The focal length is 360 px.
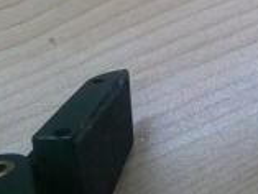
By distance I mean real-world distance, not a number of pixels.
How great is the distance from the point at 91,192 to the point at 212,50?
6.7cm

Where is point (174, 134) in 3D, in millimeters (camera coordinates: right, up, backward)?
(14, -11, -108)

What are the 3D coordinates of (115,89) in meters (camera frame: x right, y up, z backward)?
(-0.003, 0.002, -0.082)

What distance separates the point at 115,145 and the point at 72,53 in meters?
0.055

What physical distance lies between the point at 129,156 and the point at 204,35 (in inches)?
1.91

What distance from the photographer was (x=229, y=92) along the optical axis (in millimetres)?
110

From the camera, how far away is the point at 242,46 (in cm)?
11.6

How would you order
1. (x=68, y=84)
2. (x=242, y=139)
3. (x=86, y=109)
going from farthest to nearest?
1. (x=68, y=84)
2. (x=242, y=139)
3. (x=86, y=109)

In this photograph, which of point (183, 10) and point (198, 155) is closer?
point (198, 155)

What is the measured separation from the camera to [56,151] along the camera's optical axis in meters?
0.066

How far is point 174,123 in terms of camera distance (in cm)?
10.9

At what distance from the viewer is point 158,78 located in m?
0.117

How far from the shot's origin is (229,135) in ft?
0.340

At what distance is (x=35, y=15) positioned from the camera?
139 mm

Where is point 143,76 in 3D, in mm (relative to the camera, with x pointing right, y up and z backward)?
(5, 7, -119)

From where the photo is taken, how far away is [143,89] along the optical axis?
116 mm

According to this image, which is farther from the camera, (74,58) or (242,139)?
(74,58)

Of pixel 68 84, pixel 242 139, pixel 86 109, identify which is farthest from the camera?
pixel 68 84

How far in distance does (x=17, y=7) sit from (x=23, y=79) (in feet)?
0.106

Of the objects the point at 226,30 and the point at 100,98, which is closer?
the point at 100,98

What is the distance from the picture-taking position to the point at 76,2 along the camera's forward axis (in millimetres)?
138

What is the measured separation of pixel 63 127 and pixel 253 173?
57 mm
